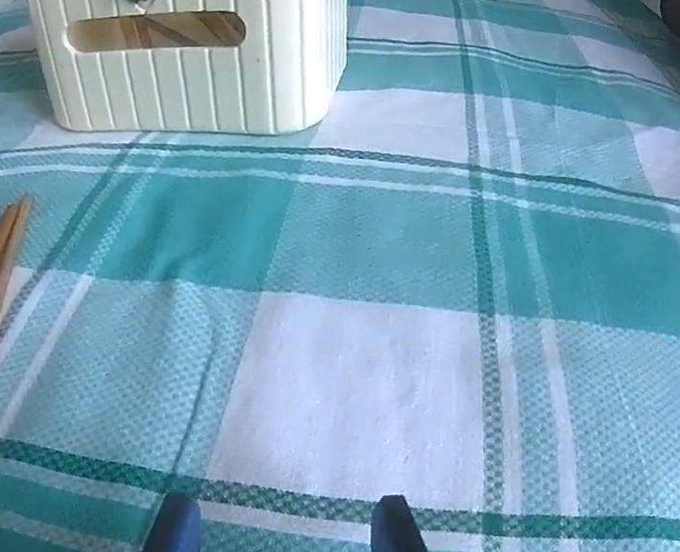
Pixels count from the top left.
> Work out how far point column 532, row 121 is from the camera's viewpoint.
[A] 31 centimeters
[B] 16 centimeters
[A]
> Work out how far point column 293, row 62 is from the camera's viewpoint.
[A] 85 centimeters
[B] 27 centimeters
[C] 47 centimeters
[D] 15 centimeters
[B]
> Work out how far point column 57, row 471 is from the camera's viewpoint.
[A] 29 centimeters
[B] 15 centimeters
[B]
